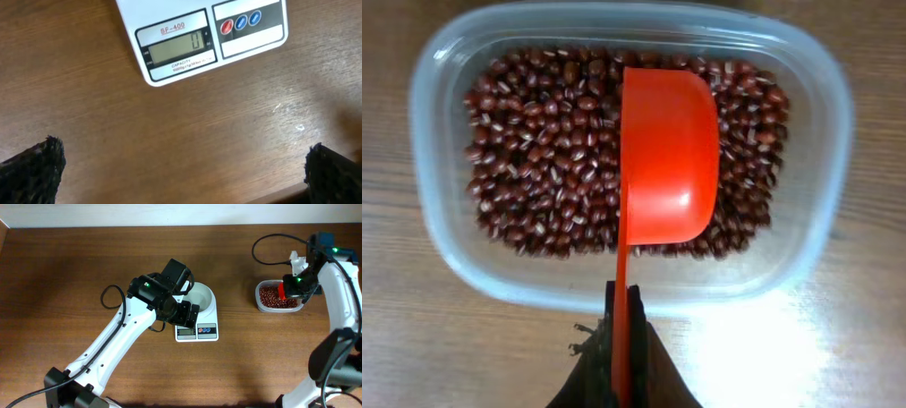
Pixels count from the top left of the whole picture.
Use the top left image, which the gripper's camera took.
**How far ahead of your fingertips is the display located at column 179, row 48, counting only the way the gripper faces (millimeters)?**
157 mm

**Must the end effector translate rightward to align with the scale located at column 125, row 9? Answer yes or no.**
No

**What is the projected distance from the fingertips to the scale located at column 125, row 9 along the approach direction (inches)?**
6.0 in

